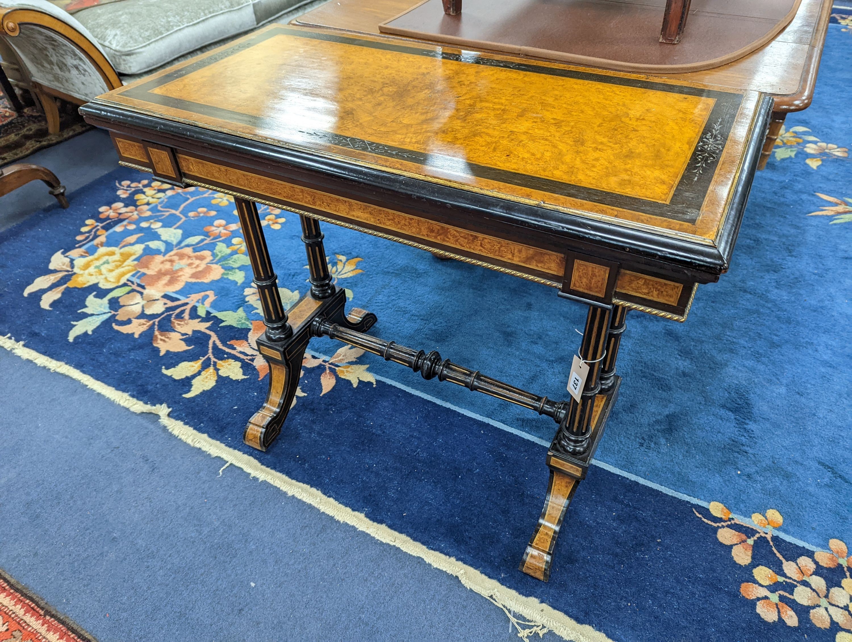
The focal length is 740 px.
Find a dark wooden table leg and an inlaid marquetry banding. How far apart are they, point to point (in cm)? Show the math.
Dark wooden table leg: at (578, 433), depth ~ 117.4 cm
Inlaid marquetry banding: at (378, 218), depth ~ 100.4 cm
Difference in the image plane ~ 44.2 cm
Depth difference = 117.4 - 100.4 = 17.0 cm
Total distance = sqrt(difference in the image plane**2 + depth difference**2) = sqrt(44.2**2 + 17.0**2) = 47.4 cm
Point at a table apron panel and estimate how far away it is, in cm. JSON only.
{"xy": [428, 231], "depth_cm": 97.3}
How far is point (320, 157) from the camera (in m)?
0.977
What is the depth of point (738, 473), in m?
1.330
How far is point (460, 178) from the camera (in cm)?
92.4
